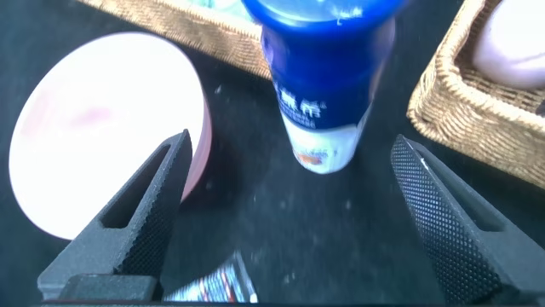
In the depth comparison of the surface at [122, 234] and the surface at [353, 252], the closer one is the surface at [122, 234].
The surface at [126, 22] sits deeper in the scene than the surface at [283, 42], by two hundred twenty-seven millimetres.
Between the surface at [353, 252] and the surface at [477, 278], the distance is one hundred thirty-eight millimetres.
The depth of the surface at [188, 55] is two hundred seventy-eight millimetres.
